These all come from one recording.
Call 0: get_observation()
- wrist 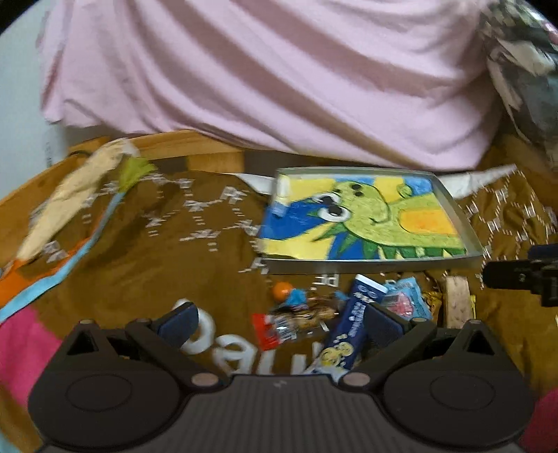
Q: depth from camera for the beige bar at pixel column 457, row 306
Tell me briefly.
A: Somewhere near 26.7 centimetres.
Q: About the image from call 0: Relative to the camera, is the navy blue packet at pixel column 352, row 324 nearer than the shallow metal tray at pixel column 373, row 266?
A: Yes
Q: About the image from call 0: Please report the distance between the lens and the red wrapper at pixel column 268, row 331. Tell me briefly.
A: Around 28.7 centimetres.
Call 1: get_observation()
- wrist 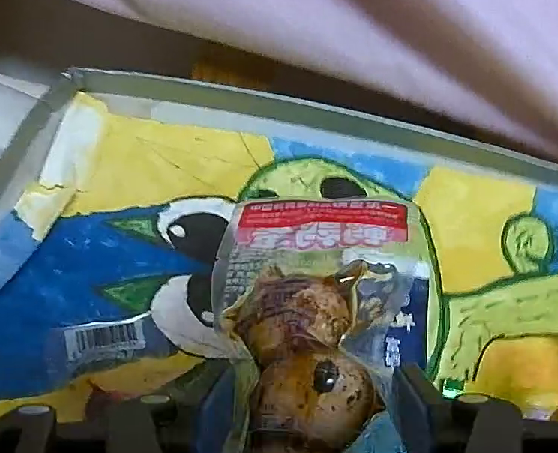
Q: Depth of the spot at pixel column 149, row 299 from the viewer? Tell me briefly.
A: The spot at pixel column 149, row 299 sits about 23.8 centimetres away.
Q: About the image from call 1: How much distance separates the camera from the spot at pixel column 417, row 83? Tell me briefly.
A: The spot at pixel column 417, row 83 sits about 28.0 centimetres away.
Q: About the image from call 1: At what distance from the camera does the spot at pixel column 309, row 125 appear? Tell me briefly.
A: It's roughly 29.8 centimetres from the lens.
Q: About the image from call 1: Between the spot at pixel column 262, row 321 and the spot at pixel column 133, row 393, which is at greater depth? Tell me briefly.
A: The spot at pixel column 133, row 393 is further.
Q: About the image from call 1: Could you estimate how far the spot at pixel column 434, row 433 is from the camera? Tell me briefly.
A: The depth is 9.8 centimetres.
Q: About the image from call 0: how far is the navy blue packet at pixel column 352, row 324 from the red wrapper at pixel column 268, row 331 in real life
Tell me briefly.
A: The distance is about 9.6 centimetres.
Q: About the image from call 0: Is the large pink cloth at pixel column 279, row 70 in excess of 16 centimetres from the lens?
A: Yes
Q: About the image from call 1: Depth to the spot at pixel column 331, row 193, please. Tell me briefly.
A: Roughly 28.7 centimetres from the viewpoint.
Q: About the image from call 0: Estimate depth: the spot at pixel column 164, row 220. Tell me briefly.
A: The depth is 37.1 centimetres.
